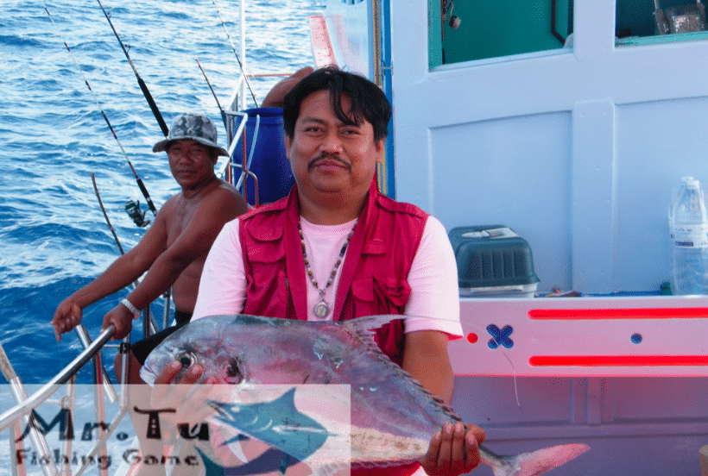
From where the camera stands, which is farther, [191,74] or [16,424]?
[191,74]

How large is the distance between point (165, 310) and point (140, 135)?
10.6m

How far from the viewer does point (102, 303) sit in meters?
9.07

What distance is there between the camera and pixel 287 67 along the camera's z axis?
19.6 m

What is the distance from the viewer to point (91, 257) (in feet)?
32.6

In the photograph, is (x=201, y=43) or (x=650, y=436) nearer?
(x=650, y=436)

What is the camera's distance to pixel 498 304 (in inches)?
101

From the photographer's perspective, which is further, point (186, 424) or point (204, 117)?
point (204, 117)

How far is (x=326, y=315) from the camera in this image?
1881 mm

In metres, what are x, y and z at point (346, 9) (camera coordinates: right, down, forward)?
(-0.08, -2.46, 7.45)

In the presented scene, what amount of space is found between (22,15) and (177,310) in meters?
18.7

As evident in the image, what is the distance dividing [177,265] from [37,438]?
1.02 metres

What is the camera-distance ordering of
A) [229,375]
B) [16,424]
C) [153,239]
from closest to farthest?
[229,375] < [16,424] < [153,239]

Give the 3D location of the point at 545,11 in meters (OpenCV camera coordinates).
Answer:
(1.07, -1.27, 3.88)

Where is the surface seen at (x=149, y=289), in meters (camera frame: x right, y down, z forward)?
(-0.98, 0.25, 3.32)

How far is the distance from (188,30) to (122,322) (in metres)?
19.8

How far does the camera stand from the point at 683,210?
2.77 metres

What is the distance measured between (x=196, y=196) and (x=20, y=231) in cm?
778

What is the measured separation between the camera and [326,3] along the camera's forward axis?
449 inches

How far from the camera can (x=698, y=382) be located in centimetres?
291

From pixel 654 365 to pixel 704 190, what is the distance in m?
0.85

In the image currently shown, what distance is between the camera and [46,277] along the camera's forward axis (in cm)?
909

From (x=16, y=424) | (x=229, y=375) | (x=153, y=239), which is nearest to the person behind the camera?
(x=229, y=375)
